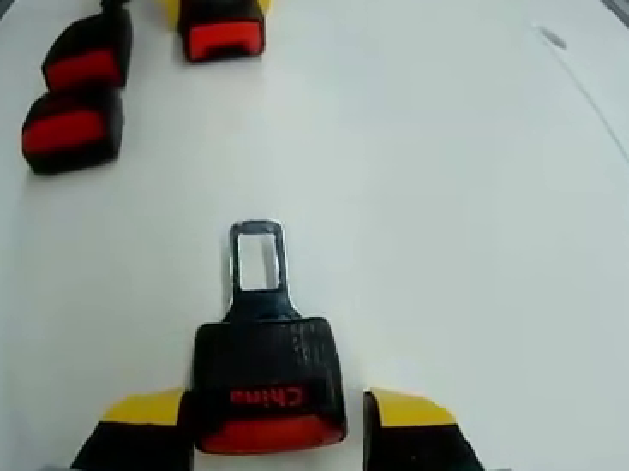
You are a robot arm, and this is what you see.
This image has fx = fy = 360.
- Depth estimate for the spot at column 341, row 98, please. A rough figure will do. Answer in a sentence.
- The distance from the camera to the spot at column 341, row 98 is 22cm.
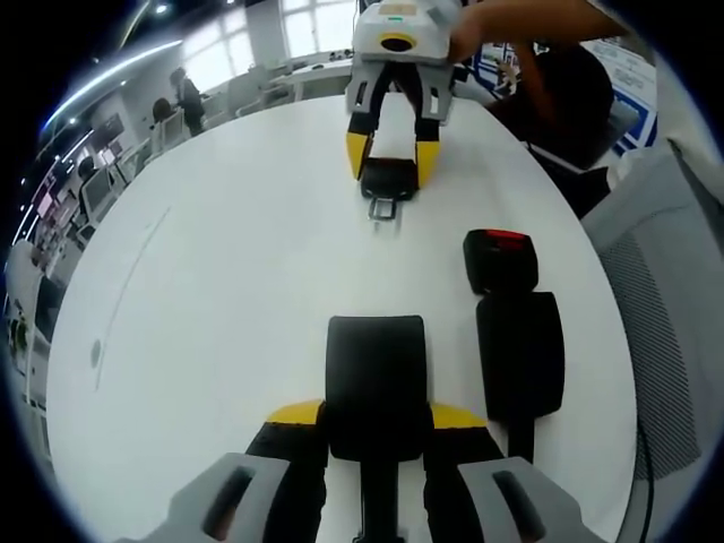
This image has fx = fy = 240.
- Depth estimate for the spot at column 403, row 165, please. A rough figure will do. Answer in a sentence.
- The distance from the camera to the spot at column 403, row 165 is 21cm.
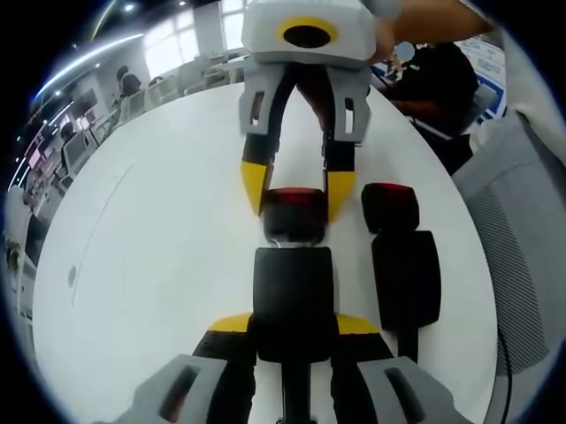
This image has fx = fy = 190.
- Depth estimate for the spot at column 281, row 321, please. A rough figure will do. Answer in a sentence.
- The distance from the camera to the spot at column 281, row 321 is 9cm.
